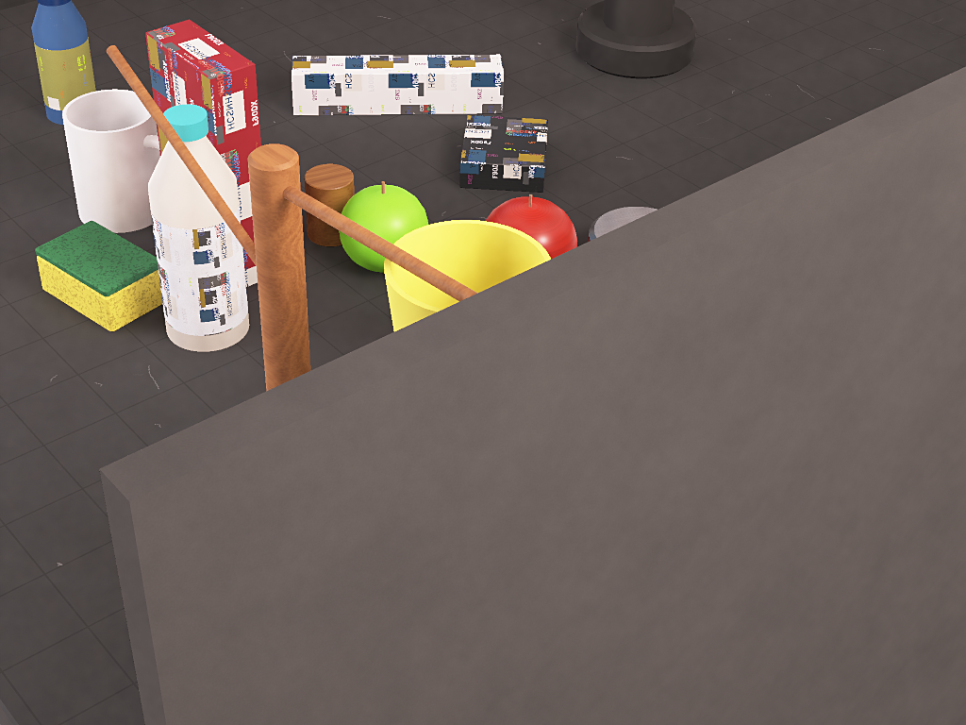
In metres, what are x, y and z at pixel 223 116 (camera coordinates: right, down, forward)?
(-0.189, -0.179, 1.081)

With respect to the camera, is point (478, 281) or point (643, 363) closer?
point (643, 363)

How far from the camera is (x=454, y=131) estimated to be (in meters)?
1.39

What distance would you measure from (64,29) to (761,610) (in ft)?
2.73

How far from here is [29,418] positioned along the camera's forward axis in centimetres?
105.0

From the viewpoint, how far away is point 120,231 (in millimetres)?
1238

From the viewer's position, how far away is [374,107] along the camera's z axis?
4.599ft

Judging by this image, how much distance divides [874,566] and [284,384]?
1.761ft

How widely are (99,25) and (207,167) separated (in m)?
0.58

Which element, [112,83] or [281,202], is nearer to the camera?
[281,202]

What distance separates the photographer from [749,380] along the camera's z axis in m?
0.71

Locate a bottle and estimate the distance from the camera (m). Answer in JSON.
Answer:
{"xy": [197, 242], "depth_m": 1.055}

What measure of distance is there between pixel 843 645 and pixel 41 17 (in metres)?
0.87

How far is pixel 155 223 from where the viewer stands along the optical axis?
1.06 meters

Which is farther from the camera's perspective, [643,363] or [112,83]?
[112,83]

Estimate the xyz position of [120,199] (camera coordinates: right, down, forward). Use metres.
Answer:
(-0.298, -0.134, 1.219)

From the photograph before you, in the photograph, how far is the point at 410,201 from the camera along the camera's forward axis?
1176 millimetres

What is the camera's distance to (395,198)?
1170mm

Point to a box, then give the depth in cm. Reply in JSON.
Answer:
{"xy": [397, 84], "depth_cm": 138.9}
